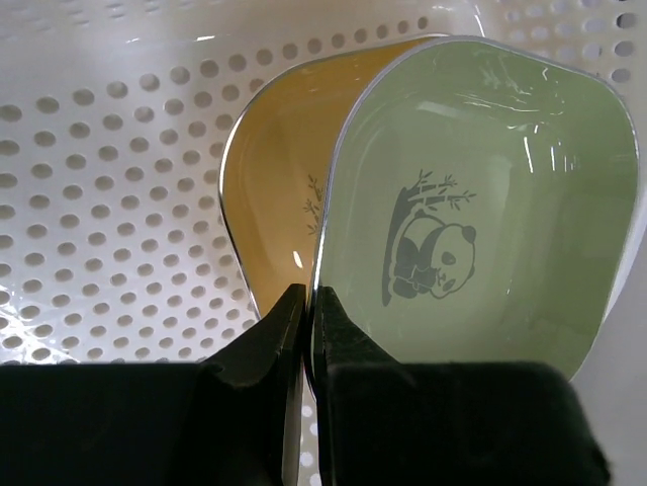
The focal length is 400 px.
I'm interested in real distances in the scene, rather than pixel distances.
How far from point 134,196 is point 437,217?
135 millimetres

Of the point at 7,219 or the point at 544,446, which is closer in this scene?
the point at 544,446

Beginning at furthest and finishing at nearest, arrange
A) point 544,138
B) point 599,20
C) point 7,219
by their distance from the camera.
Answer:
point 544,138
point 599,20
point 7,219

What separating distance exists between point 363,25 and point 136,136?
0.110 meters

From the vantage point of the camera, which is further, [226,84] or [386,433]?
[226,84]

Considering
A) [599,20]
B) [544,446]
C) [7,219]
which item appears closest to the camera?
[544,446]

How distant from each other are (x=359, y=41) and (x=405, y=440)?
18.7 cm

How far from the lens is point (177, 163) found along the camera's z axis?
16.6 cm

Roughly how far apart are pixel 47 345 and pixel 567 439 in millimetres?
203

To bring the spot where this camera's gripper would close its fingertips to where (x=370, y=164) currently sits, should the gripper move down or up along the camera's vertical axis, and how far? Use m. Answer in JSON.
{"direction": "up", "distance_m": 0.052}

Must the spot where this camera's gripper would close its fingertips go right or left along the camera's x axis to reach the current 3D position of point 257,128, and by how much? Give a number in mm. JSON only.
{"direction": "left", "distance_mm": 25}

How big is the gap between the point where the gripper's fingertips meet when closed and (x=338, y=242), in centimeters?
3.3

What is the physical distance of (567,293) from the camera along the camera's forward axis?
0.204 meters

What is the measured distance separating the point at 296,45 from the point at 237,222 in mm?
82

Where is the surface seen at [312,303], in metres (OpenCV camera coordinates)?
(-0.004, 0.017, 0.121)

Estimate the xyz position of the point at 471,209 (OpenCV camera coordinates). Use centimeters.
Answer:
(7.1, -1.9, 19.4)

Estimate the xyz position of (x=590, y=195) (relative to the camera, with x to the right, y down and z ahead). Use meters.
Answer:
(0.135, -0.027, 0.200)

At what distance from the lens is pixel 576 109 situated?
182 millimetres

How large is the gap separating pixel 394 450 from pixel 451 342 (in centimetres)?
18.9

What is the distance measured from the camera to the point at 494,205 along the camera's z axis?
19.9 cm

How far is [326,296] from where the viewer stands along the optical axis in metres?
0.126

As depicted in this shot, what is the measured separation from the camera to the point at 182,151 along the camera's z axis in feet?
0.543

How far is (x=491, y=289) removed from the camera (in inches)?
8.23

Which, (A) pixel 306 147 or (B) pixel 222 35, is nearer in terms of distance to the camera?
(B) pixel 222 35

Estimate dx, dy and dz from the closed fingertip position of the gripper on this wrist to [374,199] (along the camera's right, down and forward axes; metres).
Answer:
(0.027, -0.038, 0.026)

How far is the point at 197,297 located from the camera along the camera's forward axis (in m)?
0.197

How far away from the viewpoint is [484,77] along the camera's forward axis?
166mm
